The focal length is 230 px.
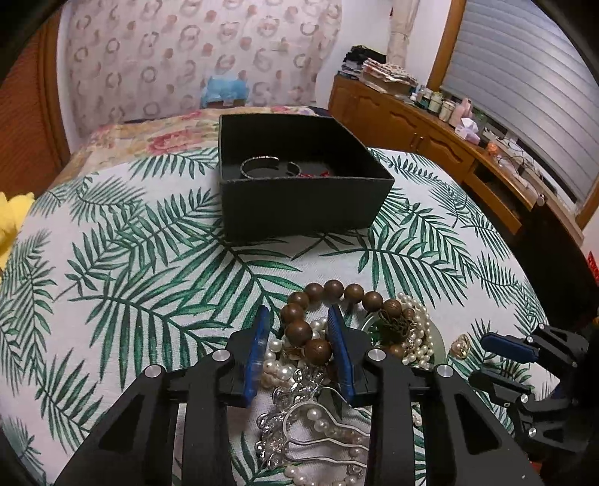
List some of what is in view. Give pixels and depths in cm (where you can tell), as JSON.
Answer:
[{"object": "wooden bead bracelet", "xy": [299, 329]}, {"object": "black box", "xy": [299, 179], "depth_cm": 13.7}, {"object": "silver hair comb", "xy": [273, 424], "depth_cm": 9.2}]

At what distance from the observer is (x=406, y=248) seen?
0.656ft

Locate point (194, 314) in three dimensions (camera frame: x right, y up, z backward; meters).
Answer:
(-0.066, -0.038, -0.131)

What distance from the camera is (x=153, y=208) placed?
0.177 meters

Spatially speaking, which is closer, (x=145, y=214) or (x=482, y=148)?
(x=145, y=214)

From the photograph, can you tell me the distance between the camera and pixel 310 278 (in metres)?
0.163

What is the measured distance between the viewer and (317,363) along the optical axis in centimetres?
10.3

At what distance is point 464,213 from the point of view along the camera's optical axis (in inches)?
10.74

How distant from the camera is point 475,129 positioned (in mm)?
892

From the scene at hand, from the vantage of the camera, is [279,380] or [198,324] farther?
[198,324]

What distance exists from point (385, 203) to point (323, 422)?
218 millimetres

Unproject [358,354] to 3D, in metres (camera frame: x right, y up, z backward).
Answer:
(0.024, -0.040, -0.083)

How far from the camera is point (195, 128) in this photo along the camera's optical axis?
2.978ft

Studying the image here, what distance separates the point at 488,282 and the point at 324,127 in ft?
0.852

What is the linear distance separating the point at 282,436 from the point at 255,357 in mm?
50

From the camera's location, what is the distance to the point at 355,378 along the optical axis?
7.0 cm

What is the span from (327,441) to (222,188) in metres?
0.158

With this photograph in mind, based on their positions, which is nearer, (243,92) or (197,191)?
(197,191)
